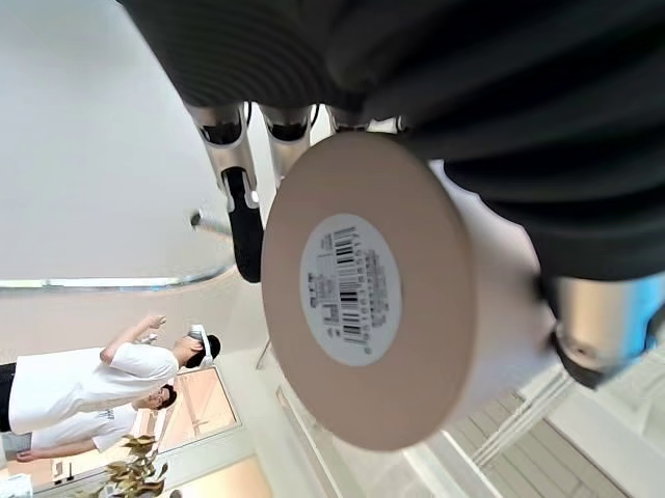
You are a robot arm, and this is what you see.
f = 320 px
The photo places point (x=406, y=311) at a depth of 8 centimeters.
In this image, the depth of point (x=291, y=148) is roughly 13 centimeters.
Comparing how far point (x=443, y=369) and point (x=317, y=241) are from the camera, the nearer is point (x=443, y=369).
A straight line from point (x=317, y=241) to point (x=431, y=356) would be 5 centimeters long.
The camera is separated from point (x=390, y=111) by 6 centimeters.
